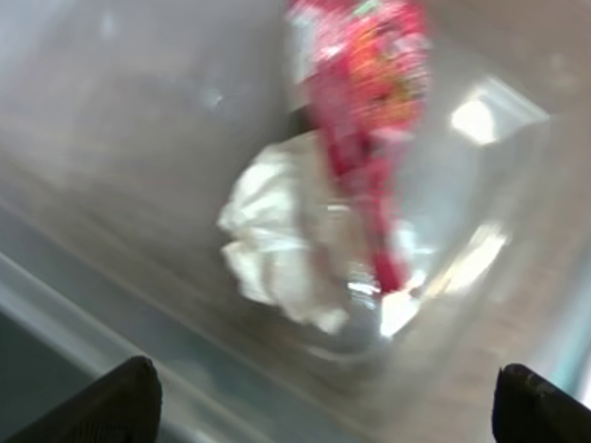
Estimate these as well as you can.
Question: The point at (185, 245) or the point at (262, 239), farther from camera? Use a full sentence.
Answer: Comparing how far the point at (185, 245) and the point at (262, 239) are from the camera, the farther is the point at (185, 245).

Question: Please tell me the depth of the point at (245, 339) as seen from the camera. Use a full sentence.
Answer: The depth of the point at (245, 339) is 0.239m.

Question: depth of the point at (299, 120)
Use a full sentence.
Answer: The distance between the lens and the point at (299, 120) is 0.246m.

